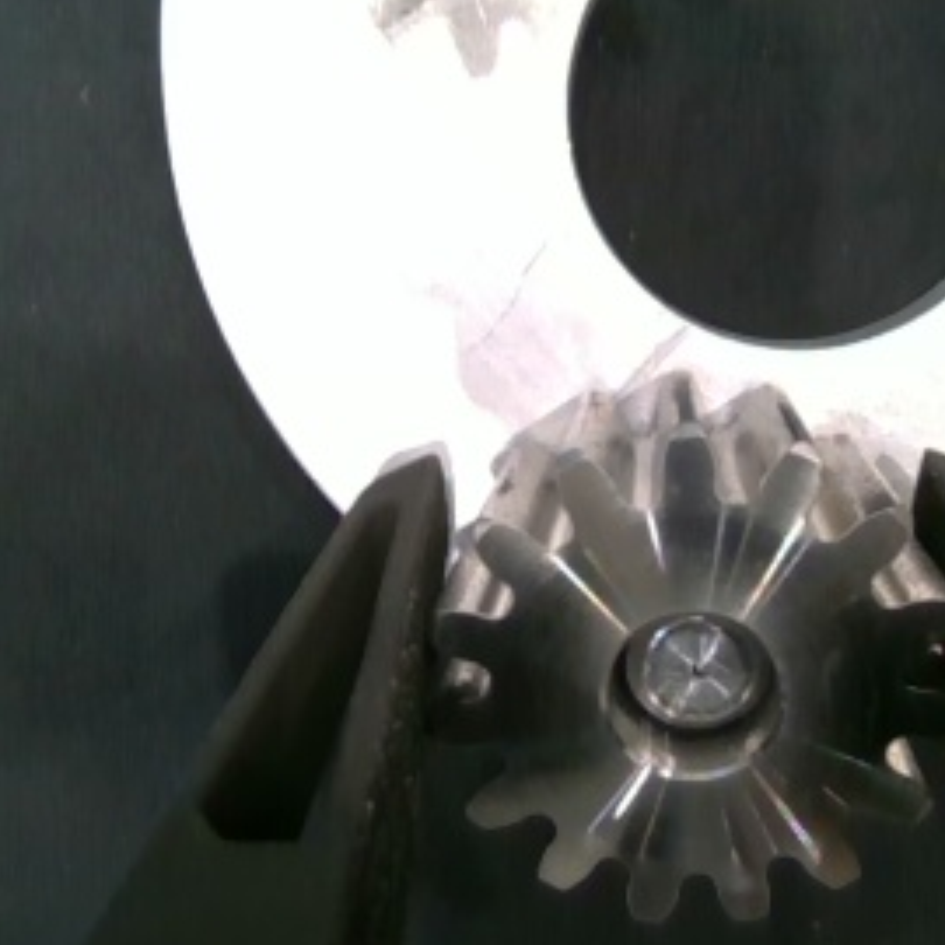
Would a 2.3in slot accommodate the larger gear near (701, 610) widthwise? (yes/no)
Yes.
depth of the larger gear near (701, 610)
Roughly 0.101m.
